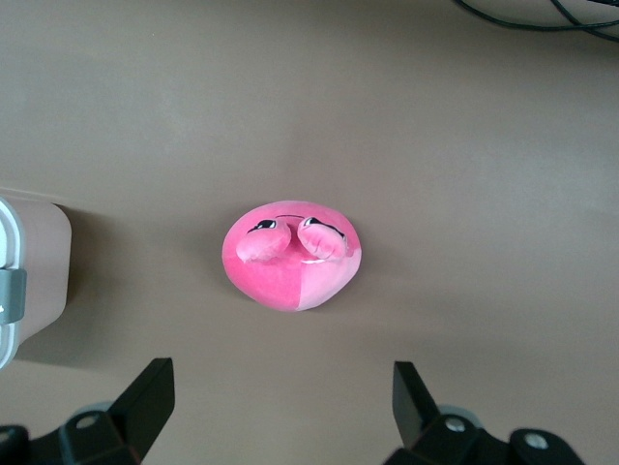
How should I move, left or right, to get my gripper in line with the lid? Left.
Give the straight-line distance between the toy at (291, 252) and the tool tip. ~10.0 inches.
